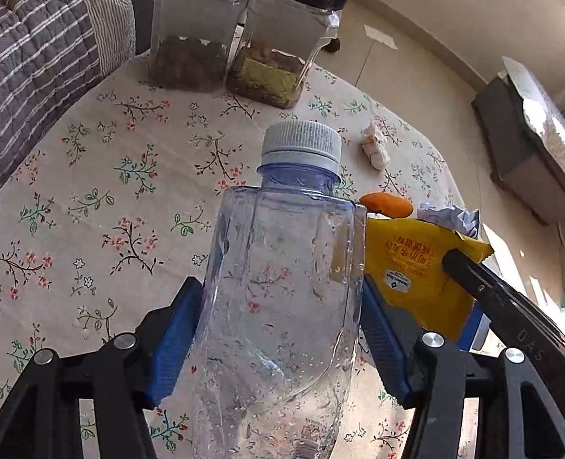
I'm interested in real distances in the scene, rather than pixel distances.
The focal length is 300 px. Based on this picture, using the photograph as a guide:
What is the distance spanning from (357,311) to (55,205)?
0.852 feet

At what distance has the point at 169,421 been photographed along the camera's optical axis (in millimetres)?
188

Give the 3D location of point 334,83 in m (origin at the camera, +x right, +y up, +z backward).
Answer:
(0.078, 0.216, -0.401)

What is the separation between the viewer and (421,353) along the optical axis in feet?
0.24

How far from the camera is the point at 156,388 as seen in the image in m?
0.07

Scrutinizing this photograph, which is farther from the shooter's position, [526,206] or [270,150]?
[526,206]

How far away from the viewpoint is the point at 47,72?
0.623 feet

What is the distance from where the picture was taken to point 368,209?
12.31 inches

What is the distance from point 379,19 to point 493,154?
91.6cm

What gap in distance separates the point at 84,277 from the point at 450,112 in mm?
1347

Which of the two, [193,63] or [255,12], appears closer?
[255,12]

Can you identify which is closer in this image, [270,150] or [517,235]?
[270,150]

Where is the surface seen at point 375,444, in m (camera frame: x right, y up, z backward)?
(0.093, -0.216, -0.231)

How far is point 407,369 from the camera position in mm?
70

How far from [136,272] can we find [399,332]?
0.683ft

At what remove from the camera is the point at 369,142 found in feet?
1.13

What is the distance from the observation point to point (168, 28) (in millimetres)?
240
